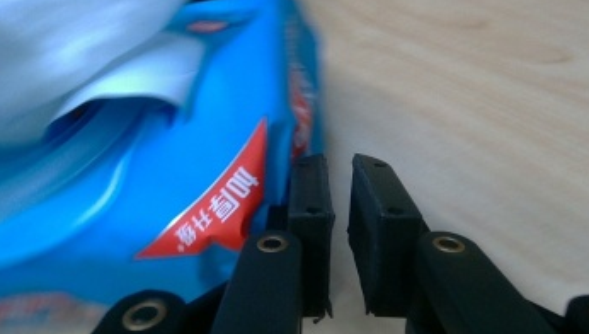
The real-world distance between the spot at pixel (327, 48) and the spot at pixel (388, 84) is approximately 1.8 in.
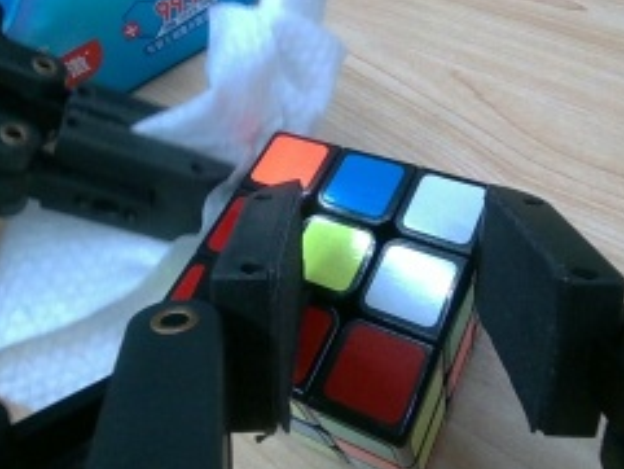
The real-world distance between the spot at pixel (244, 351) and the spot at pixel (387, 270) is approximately 1.3 in.
